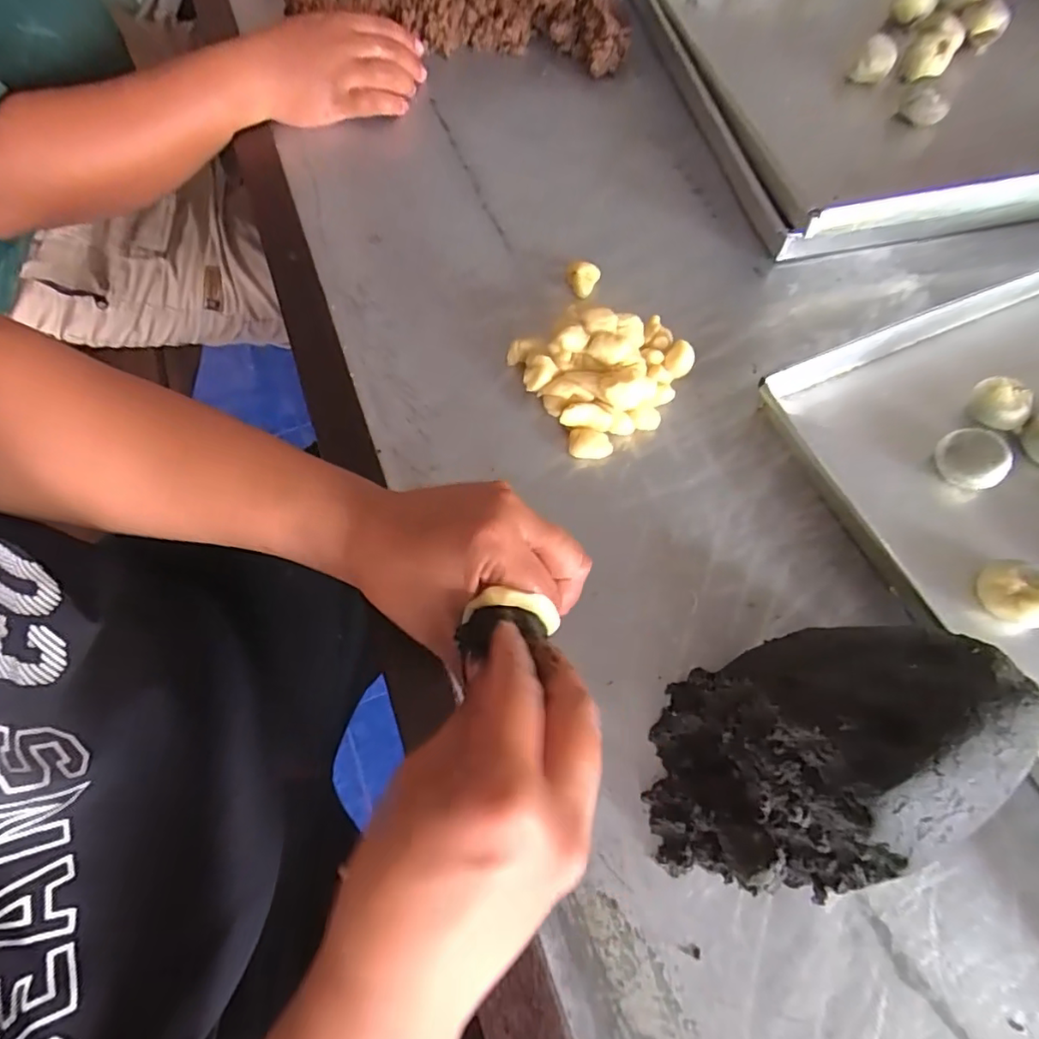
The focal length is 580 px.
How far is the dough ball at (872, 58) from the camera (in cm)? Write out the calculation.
Edges: (888, 34), (860, 85)
Actual size ≈ 5.2 cm
Apparent size = sqrt((888 - 860)^2 + (85 - 34)^2) = 58 px
Depth = focal length * actual size / apparent size = 580 * 5.2 / 58 = 52.0 cm
